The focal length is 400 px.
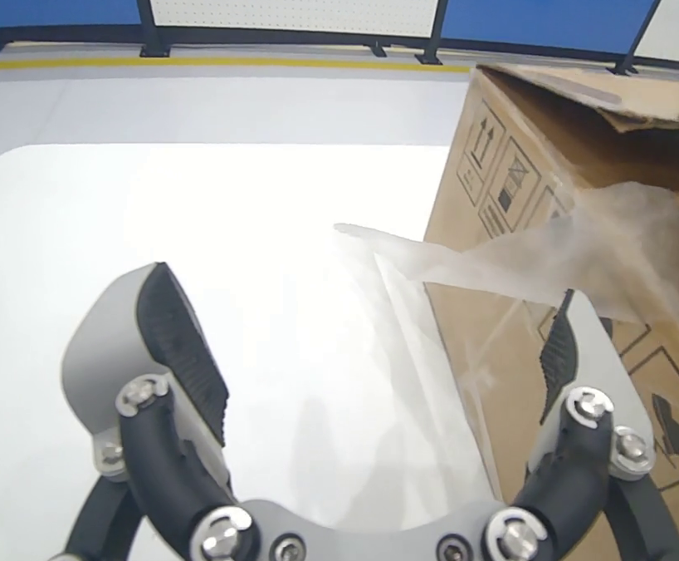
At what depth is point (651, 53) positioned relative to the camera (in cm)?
249.4

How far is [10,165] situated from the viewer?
0.380 meters

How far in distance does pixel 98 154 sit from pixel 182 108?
58.37 inches

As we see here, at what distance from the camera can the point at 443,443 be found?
0.238 metres

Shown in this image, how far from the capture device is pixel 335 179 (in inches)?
15.86

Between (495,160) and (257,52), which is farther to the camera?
(257,52)

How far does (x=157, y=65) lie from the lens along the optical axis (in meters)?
1.941

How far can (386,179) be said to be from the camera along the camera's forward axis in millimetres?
409

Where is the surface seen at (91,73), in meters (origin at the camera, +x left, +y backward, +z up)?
(1.132, -1.825, 0.941)

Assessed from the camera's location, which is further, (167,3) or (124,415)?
(167,3)

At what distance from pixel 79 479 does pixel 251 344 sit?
0.117 meters

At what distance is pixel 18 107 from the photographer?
158.8 cm

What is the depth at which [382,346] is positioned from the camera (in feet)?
0.918

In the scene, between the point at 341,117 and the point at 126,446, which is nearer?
the point at 126,446

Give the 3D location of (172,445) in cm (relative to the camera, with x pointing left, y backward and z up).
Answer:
(3.1, -7.6, -3.1)

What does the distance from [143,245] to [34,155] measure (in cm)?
17.9

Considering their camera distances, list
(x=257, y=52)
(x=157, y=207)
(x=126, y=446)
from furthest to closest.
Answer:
(x=257, y=52) → (x=157, y=207) → (x=126, y=446)

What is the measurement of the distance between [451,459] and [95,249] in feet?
0.991

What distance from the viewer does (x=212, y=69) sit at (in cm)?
196.0

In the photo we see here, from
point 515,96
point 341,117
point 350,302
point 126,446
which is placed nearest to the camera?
point 126,446

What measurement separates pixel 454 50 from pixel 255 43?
118.1 centimetres

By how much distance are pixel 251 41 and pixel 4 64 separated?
1.142m

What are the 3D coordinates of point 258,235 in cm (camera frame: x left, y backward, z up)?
(6.8, -34.3, 3.8)
